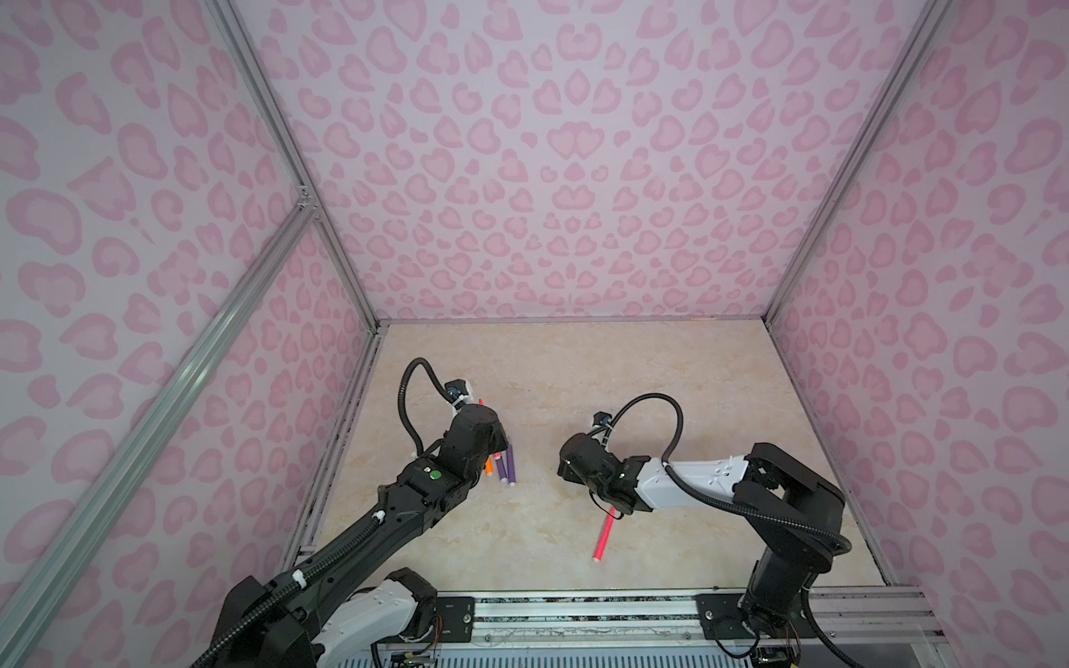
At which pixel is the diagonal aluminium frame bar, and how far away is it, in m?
(246, 294), 0.729 m
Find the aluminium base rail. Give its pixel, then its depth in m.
(647, 619), 0.757 m
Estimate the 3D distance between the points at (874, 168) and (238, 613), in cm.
125.9
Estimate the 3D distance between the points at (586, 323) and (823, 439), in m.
0.67
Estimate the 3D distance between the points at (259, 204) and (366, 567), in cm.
72.5
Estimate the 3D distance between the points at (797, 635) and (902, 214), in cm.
81.0
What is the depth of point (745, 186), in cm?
96.0
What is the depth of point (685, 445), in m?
0.97
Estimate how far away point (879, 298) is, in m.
0.87
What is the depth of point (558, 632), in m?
0.74
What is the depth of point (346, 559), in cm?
45.9
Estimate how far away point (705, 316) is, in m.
1.27
